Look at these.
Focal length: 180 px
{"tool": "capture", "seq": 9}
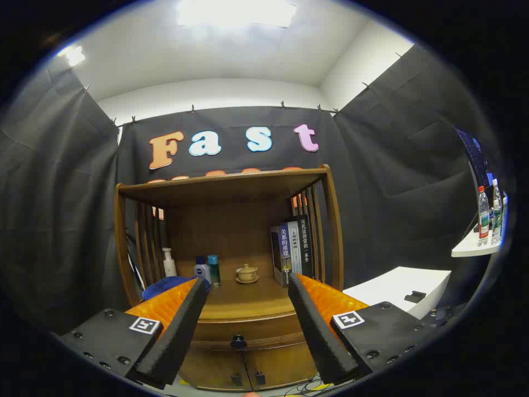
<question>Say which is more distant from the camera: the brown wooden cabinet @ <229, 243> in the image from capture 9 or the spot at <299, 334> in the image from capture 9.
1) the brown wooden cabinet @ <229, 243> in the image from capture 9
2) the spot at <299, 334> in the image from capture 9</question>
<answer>1</answer>
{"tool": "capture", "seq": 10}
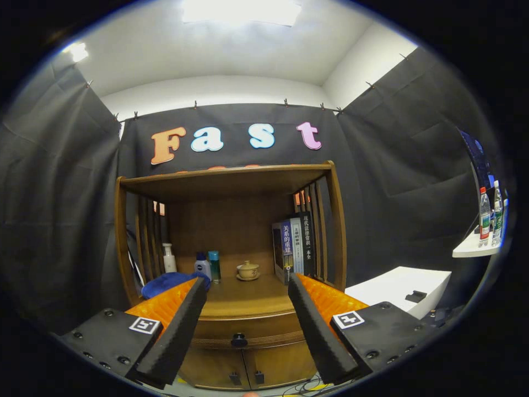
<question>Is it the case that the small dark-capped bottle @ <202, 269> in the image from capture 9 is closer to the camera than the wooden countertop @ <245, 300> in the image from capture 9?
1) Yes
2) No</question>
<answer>2</answer>
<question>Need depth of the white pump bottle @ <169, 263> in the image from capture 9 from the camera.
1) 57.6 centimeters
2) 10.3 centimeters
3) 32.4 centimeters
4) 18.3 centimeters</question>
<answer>1</answer>
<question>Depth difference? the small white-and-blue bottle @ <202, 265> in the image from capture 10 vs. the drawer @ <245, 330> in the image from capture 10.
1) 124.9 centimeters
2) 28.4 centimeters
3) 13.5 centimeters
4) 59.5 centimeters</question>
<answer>2</answer>
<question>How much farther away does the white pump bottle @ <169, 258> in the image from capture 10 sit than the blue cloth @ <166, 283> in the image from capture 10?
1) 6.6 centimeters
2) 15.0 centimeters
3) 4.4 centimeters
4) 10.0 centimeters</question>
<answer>2</answer>
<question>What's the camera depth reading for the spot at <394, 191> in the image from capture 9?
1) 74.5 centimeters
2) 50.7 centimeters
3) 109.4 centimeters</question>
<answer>3</answer>
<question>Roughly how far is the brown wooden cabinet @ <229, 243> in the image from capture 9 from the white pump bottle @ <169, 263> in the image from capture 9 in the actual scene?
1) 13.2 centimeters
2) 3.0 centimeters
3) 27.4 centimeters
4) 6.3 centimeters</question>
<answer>3</answer>
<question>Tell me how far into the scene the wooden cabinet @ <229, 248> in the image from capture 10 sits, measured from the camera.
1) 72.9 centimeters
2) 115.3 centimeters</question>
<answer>1</answer>
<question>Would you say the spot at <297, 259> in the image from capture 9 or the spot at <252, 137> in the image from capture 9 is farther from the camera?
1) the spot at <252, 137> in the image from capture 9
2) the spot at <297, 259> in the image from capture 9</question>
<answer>1</answer>
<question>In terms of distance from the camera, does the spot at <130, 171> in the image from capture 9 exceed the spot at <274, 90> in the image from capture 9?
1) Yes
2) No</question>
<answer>2</answer>
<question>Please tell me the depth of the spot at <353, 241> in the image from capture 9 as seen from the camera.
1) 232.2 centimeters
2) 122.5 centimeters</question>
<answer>2</answer>
